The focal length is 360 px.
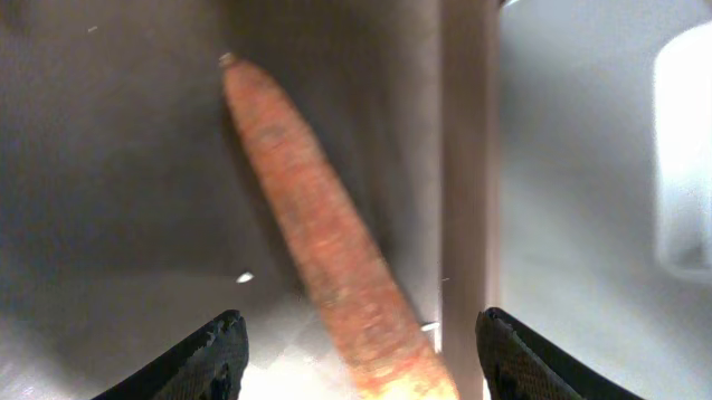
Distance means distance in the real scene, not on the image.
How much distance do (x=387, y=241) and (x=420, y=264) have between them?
0.053 feet

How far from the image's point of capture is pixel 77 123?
93 mm

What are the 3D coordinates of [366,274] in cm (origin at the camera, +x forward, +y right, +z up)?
(10.0, 0.3, -2.1)

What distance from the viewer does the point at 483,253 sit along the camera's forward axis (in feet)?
0.428

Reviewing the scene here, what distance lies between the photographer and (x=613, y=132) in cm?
10.6

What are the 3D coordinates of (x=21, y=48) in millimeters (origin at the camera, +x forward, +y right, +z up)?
(89, -82, 37)

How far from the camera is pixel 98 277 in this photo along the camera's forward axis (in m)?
0.096

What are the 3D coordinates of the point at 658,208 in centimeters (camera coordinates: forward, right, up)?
(9.6, 8.2, -0.2)

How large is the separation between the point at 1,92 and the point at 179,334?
0.247ft

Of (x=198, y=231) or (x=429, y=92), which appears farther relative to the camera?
(x=429, y=92)

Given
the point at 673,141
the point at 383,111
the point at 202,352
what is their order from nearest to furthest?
the point at 202,352, the point at 673,141, the point at 383,111

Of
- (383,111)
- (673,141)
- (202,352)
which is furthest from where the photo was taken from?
(383,111)

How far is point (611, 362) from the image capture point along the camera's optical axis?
108mm

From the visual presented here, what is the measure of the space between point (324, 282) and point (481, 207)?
6.6 centimetres

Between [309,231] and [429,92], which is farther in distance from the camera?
[429,92]

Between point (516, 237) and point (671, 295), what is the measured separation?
0.164 feet

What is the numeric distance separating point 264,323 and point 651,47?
0.444 ft

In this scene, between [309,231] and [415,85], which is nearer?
[309,231]

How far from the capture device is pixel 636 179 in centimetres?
10.0

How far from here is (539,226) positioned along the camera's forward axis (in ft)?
0.423

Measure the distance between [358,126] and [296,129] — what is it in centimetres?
3.0

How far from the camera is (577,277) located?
117 millimetres

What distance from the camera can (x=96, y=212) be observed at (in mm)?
96
